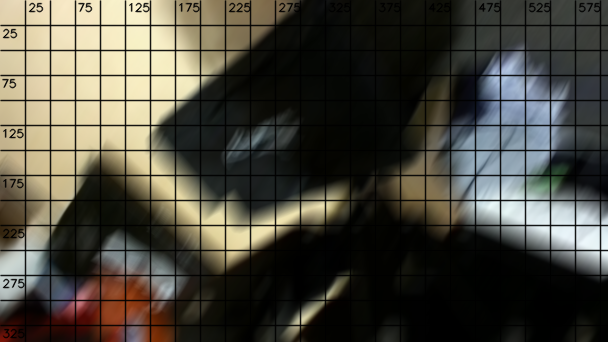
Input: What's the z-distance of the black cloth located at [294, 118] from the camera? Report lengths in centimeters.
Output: 18.8 cm
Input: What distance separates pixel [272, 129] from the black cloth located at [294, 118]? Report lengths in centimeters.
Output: 1.6 cm
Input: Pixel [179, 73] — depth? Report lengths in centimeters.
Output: 24.4 cm
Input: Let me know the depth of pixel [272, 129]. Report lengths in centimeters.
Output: 19.5 cm
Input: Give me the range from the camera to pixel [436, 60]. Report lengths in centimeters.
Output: 89.2 cm
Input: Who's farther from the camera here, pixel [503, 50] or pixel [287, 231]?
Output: pixel [503, 50]
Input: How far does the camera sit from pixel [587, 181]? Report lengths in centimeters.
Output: 75.7 cm
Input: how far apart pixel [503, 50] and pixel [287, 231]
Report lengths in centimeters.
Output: 89.3 cm
